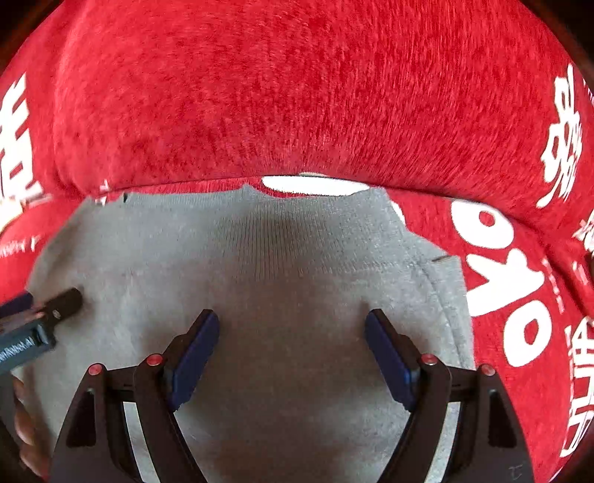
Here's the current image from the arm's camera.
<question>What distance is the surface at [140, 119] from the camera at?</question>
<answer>about 13.4 cm</answer>
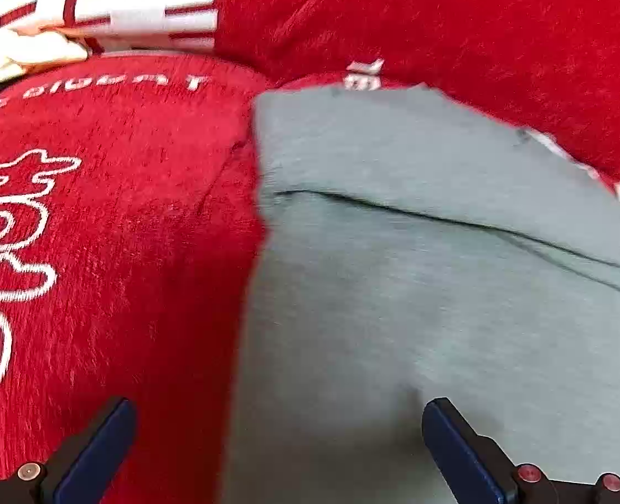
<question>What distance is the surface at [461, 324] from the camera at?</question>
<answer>about 14.5 cm</answer>
